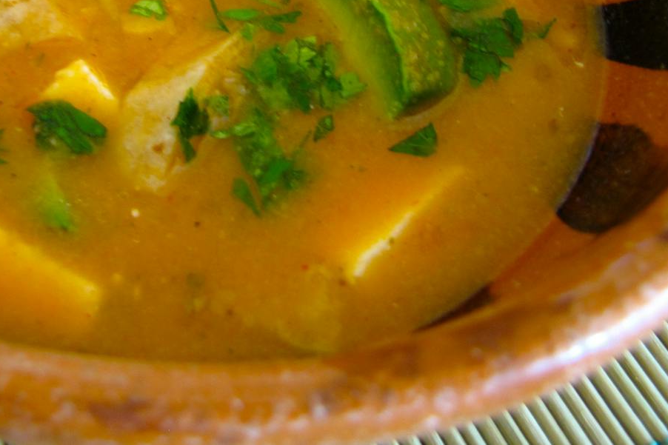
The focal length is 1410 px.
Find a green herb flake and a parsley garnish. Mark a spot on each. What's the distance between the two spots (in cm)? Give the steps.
Green herb flake: at (66, 126), depth ≈ 24.4 cm
Parsley garnish: at (301, 76), depth ≈ 25.1 cm
Difference across the image ≈ 4.2 cm
Depth difference = 25.1 − 24.4 = 0.7 cm
Straight-line distance = √(difference across the image² + depth difference²) = √(4.2² + 0.7²) = 4.3 cm
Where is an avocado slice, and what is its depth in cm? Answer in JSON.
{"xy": [383, 26], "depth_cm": 25.1}
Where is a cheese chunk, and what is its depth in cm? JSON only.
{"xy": [6, 273], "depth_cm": 22.7}
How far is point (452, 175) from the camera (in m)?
0.244
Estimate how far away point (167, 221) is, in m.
0.236
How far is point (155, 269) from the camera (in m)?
0.230
